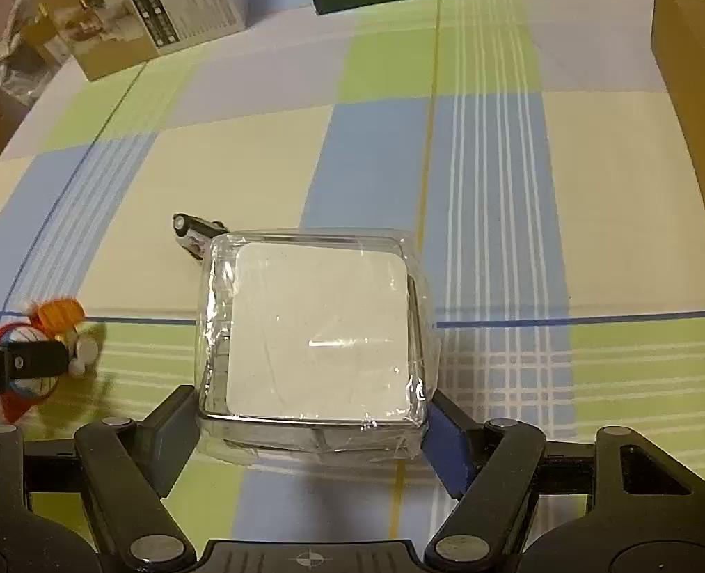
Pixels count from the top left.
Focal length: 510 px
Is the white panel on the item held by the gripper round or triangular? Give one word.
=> Square
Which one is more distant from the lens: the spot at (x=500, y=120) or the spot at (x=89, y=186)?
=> the spot at (x=89, y=186)
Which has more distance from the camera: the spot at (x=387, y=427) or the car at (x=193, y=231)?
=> the car at (x=193, y=231)
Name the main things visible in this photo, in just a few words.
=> Clear plastic package, toy car, colourful toy, boxes, checked cloth, gripper
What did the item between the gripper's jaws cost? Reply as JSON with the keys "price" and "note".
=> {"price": null, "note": "can't tell from the photo"}
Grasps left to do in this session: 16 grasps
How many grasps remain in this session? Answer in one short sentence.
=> There are 16 grasps left.
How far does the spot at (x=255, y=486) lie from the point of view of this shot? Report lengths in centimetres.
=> 22 cm
